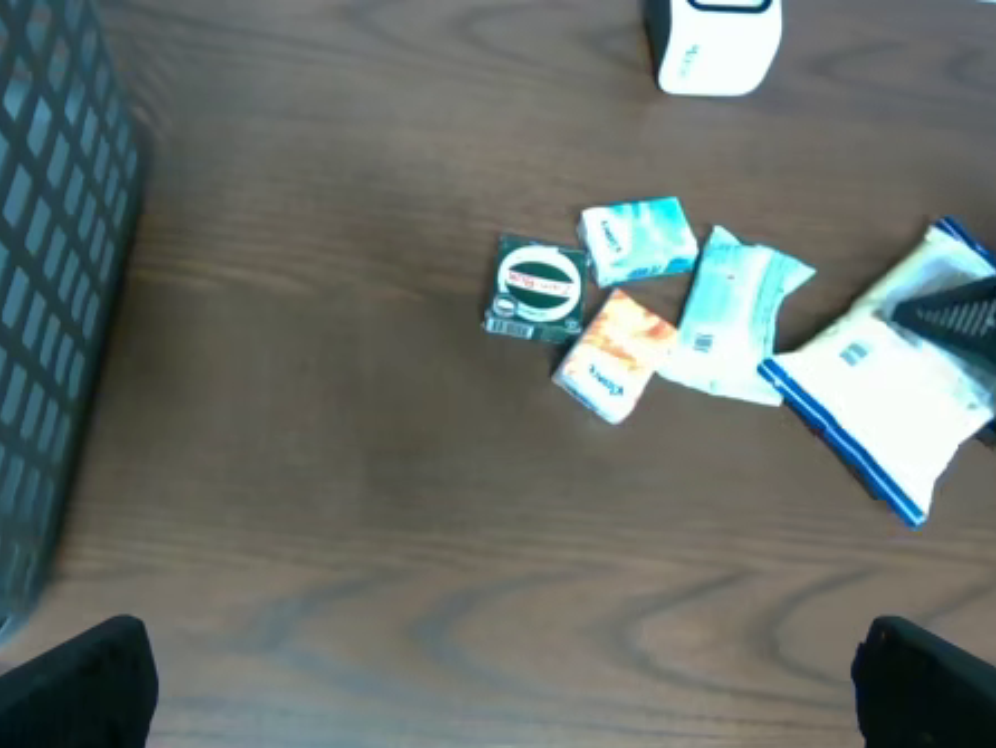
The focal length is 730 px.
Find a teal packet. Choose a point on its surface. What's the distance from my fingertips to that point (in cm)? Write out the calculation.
Where the fingertips would meet: at (492, 659), depth ~ 9.5 cm
Teal packet: at (534, 309), depth ~ 47.4 cm
Forward = object depth - fingertip depth = 47.4 - 9.5 = 37.9 cm
Right of the fingertips ~ 2.4 cm
Down from the fingertips ~ -9.5 cm
Distance = sqrt(forward**2 + right**2 + down**2) = sqrt(37.9**2 + 2.4**2 + (-9.5)**2) = 39.1 cm
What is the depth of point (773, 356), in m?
0.48
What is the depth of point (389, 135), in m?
0.53
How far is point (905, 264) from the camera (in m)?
0.54
